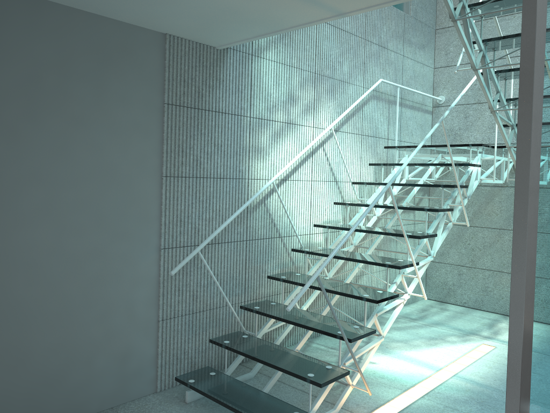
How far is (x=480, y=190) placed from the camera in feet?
15.3

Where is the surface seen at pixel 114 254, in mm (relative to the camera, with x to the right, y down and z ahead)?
(-830, 331, 2464)

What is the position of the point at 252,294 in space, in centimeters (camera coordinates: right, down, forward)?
(-15, 70, 318)

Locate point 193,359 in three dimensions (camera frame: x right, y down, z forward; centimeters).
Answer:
(-49, 101, 284)

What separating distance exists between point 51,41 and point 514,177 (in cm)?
400

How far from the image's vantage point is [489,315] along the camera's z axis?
446 centimetres

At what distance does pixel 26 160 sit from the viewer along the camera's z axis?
84.2 inches

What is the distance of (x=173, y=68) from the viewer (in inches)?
105

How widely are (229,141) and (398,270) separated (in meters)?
2.44

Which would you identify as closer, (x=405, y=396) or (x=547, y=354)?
(x=547, y=354)

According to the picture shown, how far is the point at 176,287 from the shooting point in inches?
108

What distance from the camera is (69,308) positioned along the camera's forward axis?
7.56 feet

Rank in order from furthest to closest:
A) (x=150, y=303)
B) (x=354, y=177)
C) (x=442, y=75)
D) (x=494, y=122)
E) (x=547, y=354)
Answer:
1. (x=442, y=75)
2. (x=494, y=122)
3. (x=354, y=177)
4. (x=150, y=303)
5. (x=547, y=354)

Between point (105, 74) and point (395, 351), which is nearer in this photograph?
point (105, 74)

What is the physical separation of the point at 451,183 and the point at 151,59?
3417 millimetres

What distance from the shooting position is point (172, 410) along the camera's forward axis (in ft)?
8.11

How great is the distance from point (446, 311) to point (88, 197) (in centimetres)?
359

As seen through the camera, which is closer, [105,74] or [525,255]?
[525,255]

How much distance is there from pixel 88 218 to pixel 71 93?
0.61 m

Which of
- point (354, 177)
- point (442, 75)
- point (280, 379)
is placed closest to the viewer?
point (280, 379)

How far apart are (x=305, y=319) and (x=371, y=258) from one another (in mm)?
578

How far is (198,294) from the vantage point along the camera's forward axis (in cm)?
285

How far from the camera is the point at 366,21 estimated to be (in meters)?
4.04
